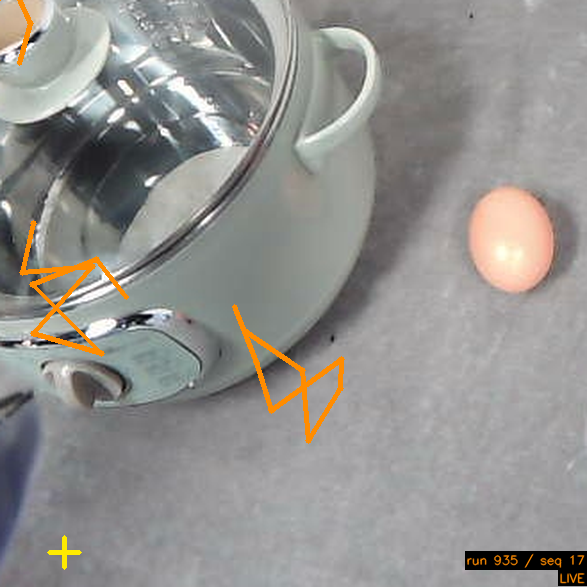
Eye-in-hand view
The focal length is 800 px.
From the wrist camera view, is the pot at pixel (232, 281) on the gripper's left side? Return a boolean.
True
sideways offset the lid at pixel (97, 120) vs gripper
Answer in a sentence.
The arm's lateral step to align the jaws with the lid at pixel (97, 120) is 5.7 inches left.
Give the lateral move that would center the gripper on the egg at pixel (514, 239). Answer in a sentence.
The side offset from the fingertips to the egg at pixel (514, 239) works out to 3.6 inches right.
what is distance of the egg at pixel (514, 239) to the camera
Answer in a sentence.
From the viewpoint of this photo, the egg at pixel (514, 239) is 15.8 inches away.
